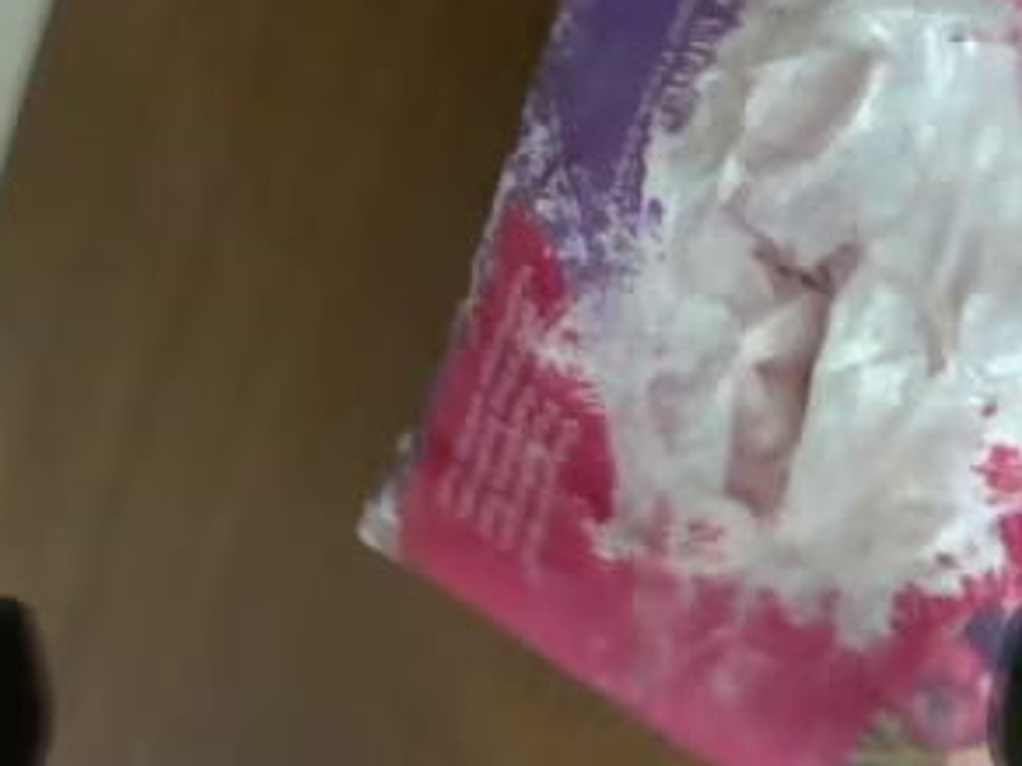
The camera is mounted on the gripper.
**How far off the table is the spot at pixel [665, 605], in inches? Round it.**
2 inches

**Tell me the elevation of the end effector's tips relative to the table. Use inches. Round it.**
5 inches

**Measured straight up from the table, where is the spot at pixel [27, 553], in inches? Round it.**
0 inches

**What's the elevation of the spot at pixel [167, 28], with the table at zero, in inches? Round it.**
0 inches

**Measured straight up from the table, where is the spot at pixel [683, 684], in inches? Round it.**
2 inches

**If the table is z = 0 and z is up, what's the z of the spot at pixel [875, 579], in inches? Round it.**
2 inches

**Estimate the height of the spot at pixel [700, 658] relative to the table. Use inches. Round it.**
2 inches

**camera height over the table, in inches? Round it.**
8 inches

